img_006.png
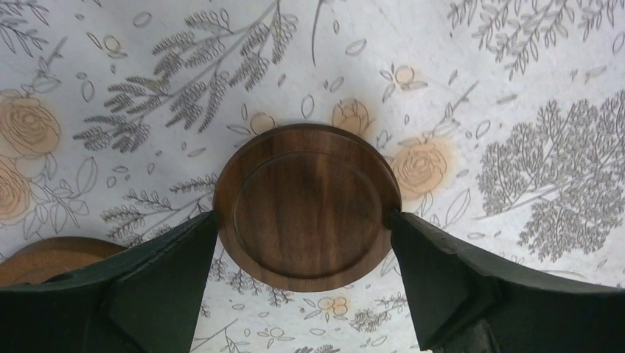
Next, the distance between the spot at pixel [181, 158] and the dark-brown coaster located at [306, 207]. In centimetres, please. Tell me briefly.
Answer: The distance is about 6.2 cm.
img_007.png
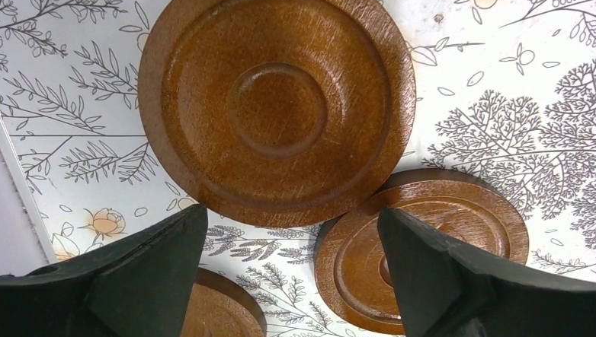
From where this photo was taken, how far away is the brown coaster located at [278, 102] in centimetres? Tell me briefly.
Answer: I'd say 13.2 cm.
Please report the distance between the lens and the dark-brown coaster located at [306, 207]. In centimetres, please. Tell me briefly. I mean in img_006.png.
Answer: The dark-brown coaster located at [306, 207] sits about 14.7 cm away.
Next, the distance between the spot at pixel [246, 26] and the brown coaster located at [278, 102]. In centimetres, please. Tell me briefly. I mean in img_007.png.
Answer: Roughly 3.0 cm.
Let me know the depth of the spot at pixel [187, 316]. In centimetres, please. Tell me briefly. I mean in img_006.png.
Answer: It's 10.3 cm away.
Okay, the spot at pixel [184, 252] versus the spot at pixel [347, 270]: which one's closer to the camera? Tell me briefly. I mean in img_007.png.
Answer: Pretty sure it's the spot at pixel [184, 252].
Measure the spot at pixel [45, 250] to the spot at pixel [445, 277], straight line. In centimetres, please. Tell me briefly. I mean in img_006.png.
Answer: Approximately 18.3 cm.
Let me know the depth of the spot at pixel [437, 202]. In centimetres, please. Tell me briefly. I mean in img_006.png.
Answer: Roughly 15.5 cm.
